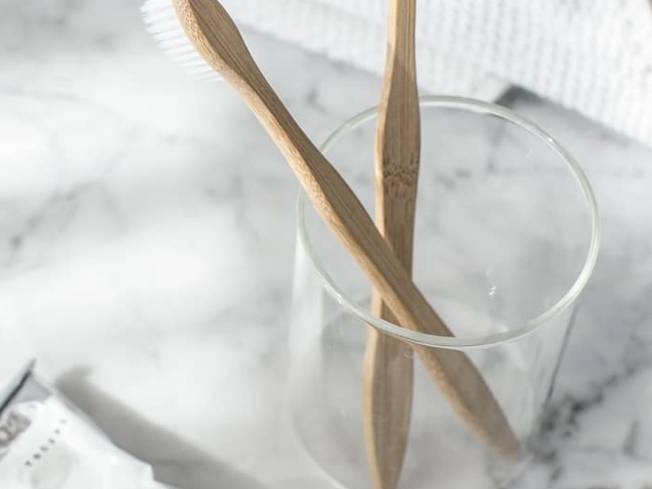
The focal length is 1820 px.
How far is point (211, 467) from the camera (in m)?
0.52
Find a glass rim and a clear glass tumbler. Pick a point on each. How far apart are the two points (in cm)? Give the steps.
Glass rim: pixel (480, 338), depth ≈ 44.1 cm
Clear glass tumbler: pixel (470, 280), depth ≈ 54.1 cm
Gap in the image plane ≈ 1.3 cm
Depth gap = 54.1 - 44.1 = 10.0 cm
Total distance = √(gap in the image plane² + depth gap²) = √(1.3² + 10.0²) = 10.1 cm
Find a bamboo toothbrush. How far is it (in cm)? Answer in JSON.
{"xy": [395, 159], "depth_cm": 45.0}
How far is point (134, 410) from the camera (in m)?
0.53
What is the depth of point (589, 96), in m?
0.57
